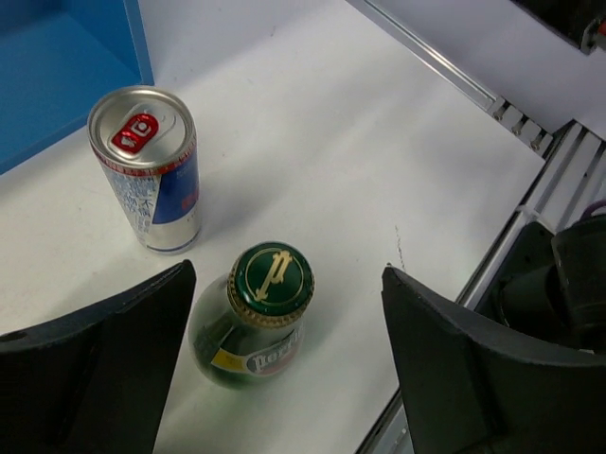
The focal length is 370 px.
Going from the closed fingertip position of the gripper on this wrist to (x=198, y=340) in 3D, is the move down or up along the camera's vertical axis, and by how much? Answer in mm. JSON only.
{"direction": "down", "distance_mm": 40}

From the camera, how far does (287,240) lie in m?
0.327

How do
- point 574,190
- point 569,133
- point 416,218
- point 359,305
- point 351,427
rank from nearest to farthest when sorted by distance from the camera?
1. point 351,427
2. point 359,305
3. point 416,218
4. point 574,190
5. point 569,133

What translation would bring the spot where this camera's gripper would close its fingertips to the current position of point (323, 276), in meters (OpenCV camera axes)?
(0.025, 0.023, 0.172)

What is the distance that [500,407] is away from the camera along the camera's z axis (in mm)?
61

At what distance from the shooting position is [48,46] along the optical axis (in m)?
0.339

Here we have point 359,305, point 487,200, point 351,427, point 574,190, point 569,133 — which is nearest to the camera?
point 351,427

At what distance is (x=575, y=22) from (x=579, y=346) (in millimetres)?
230

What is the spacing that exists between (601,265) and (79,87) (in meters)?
0.427

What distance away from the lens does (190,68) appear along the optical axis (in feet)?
1.236

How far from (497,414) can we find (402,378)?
0.191 feet

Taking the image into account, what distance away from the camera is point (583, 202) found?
41.8 centimetres

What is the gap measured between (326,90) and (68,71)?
0.250m

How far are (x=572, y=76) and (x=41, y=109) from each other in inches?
22.50

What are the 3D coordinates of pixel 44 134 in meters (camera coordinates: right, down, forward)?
(-0.216, -0.079, 0.307)

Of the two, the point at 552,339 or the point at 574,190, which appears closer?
the point at 552,339

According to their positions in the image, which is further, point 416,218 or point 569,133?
point 569,133

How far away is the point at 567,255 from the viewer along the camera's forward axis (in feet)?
0.812

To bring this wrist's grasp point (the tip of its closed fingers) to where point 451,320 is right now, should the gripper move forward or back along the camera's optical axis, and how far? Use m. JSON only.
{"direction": "back", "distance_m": 0.060}

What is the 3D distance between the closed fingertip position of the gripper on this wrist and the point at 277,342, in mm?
31

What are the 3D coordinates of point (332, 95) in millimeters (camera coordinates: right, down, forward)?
(34, -147, 404)

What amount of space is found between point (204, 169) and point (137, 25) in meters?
0.126

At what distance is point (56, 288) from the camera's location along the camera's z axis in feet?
0.893

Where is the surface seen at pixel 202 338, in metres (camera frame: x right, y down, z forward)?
(-0.050, 0.054, 0.185)

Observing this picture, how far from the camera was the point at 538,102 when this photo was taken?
0.484 metres

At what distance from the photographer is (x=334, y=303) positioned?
31.4cm

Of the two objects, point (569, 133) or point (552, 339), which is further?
point (569, 133)
